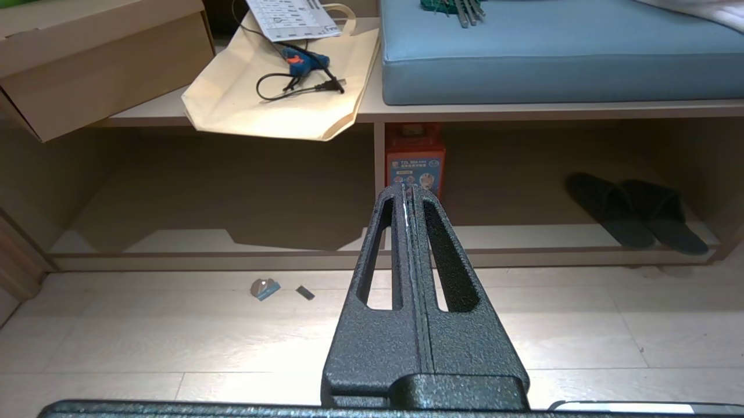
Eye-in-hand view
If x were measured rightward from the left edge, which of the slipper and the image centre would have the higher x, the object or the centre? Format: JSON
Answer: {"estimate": "the object"}
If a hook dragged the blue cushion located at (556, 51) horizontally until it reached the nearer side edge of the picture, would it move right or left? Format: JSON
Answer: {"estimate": "right"}
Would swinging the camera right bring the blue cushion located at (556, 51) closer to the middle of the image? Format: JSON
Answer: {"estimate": "yes"}
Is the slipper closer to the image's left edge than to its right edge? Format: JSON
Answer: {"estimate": "no"}
